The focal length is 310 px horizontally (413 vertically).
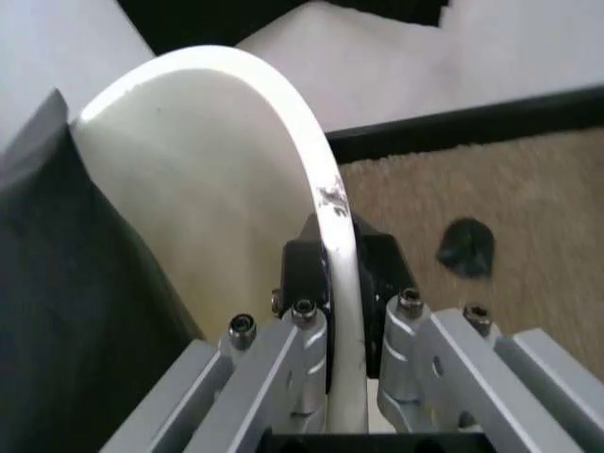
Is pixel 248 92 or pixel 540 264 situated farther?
pixel 540 264

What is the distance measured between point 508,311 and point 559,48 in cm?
22.1

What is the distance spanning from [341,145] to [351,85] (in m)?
0.086

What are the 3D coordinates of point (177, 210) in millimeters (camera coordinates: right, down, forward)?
(-84, -8, 216)

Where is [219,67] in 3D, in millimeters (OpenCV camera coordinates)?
(-39, -60, 154)

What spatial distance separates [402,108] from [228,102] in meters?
0.300

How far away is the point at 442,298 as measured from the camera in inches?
14.75

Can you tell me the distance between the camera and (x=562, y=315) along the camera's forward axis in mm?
324

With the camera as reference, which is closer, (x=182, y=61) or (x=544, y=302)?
(x=182, y=61)

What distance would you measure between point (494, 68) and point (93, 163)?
403 mm

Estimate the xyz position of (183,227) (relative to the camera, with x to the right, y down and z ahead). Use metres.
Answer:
(-0.082, 0.001, 0.221)

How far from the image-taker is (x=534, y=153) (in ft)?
1.284

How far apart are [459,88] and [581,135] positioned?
16.7cm

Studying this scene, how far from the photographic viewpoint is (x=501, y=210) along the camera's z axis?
1.253ft

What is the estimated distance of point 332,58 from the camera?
0.358 metres

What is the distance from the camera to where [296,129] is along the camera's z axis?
0.424ft

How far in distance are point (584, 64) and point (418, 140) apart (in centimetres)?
18.2

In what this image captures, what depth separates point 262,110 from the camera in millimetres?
147

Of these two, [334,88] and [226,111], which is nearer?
[226,111]

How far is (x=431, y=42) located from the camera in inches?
13.09

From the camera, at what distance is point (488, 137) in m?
0.412
